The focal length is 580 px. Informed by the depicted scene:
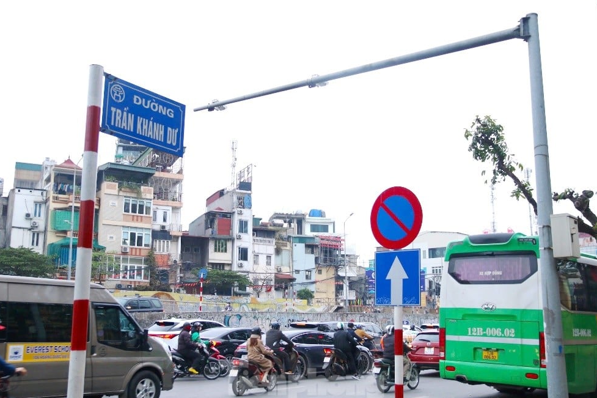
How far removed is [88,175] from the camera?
4.20 m

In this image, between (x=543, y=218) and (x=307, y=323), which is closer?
(x=543, y=218)

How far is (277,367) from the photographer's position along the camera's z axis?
14835 mm

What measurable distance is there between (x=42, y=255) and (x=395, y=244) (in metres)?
44.7

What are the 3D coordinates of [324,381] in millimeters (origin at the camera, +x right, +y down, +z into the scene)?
(724, 5019, 16069)

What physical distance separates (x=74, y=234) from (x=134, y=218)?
521 cm

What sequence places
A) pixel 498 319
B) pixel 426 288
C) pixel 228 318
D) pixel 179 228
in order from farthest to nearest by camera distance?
pixel 426 288
pixel 179 228
pixel 228 318
pixel 498 319

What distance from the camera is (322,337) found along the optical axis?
17851 mm

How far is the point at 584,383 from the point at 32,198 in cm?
4881

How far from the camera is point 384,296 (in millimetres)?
5982

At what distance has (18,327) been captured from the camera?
8913mm

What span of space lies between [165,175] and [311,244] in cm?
2158

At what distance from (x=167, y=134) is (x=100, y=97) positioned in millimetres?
679

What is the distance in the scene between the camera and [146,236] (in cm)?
5348

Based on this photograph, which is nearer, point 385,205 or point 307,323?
point 385,205

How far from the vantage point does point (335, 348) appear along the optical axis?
1578cm

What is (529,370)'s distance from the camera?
1057 cm

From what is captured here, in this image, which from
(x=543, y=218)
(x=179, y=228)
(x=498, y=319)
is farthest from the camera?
(x=179, y=228)

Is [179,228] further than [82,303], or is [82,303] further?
[179,228]

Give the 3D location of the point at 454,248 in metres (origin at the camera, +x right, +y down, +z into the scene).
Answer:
(3.28, 1.04, 12.26)

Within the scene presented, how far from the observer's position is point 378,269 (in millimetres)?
6080

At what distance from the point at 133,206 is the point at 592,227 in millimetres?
47003

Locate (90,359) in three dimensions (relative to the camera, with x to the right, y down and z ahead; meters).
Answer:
(-3.46, 2.67, 9.72)
